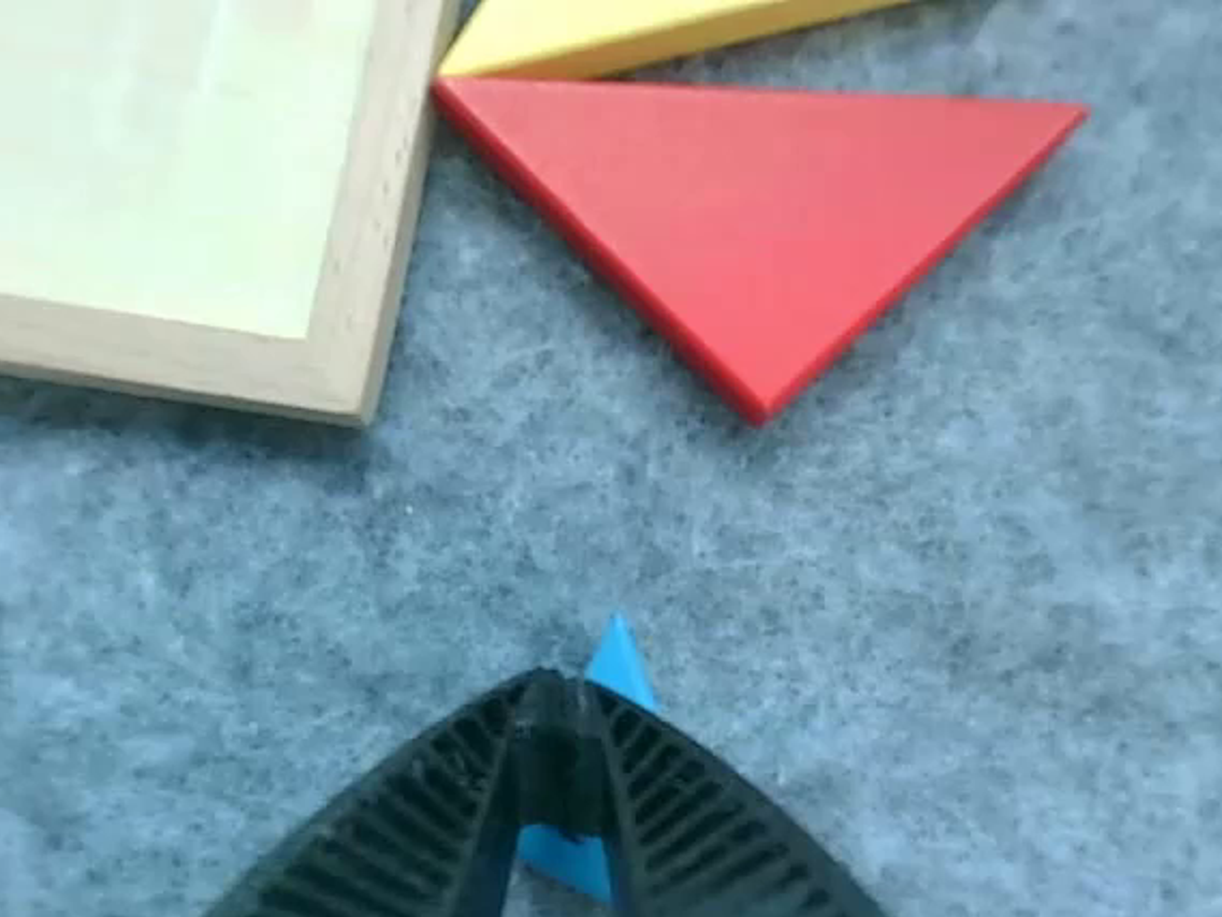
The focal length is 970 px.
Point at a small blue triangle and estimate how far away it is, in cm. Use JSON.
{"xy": [570, 860], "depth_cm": 12.1}
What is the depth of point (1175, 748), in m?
0.135
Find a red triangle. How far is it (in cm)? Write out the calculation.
Pixel: (761, 220)
Edges: (746, 415), (761, 91)
Apparent size = √((761 - 746)² + (415 - 91)²) = 324 px
Real size ≈ 4.7 cm
Depth = focal length × real size / apparent size = 970 × 4.7 / 324 = 14.1 cm
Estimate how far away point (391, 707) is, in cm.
13.4
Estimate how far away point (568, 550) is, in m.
0.138
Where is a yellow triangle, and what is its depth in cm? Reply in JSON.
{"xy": [512, 37], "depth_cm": 14.1}
